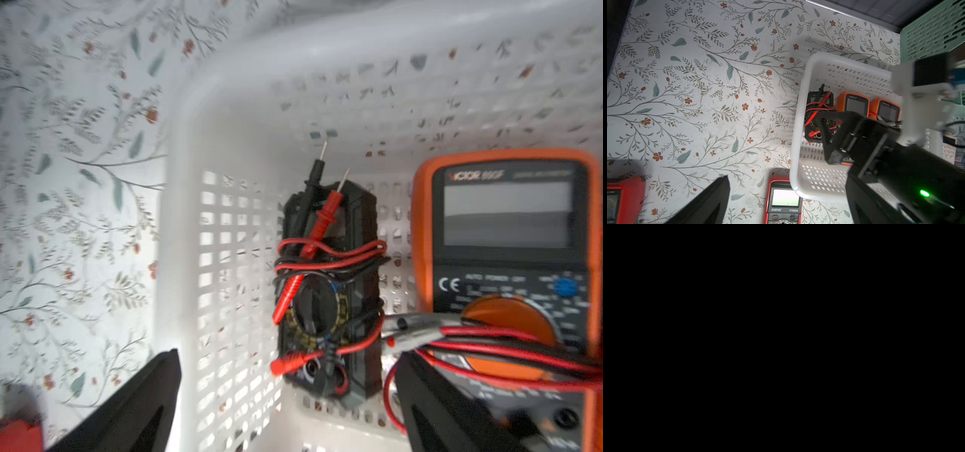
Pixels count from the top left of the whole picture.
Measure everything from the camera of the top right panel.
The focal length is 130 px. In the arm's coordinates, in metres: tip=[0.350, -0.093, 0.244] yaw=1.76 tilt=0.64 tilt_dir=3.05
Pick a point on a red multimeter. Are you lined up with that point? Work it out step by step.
Red multimeter: at (784, 201)
Spot straight below the gripper: (767, 147)
Offset right in the image: about 0.039 m
Offset up in the image: about -0.111 m
Image right, in the arm's axes = (cos(yaw), sin(yaw)) = (cos(1.76), sin(1.76)) = (-0.188, 0.982)
Image up, in the arm's axes = (-sin(yaw), cos(yaw)) = (-0.982, -0.188)
Move = offset right * image right + offset up * image up = 0.039 * (-0.188, 0.982) + (-0.111) * (-0.982, -0.188) = (0.102, 0.059) m
Goal = tip + move = (0.350, -0.093) + (0.102, 0.059) = (0.452, -0.034) m
Length of the move = sqrt(0.102^2 + 0.059^2) = 0.118 m
Lined up (within 0.02 m)? 0.118 >= 0.02, so no
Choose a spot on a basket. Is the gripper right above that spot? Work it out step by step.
Basket: at (803, 87)
Spot straight below the gripper: (767, 147)
Offset right in the image: about 0.058 m
Offset up in the image: about 0.114 m
Image right, in the arm's axes = (cos(yaw), sin(yaw)) = (cos(1.76), sin(1.76)) = (-0.188, 0.982)
Image up, in the arm's axes = (-sin(yaw), cos(yaw)) = (-0.982, -0.188)
Move = offset right * image right + offset up * image up = 0.058 * (-0.188, 0.982) + 0.114 * (-0.982, -0.188) = (-0.123, 0.036) m
Goal = tip + move = (0.350, -0.093) + (-0.123, 0.036) = (0.227, -0.057) m
Length of the move = sqrt((-0.123)^2 + 0.036^2) = 0.128 m
Lined up (within 0.02 m)? 0.128 >= 0.02, so no
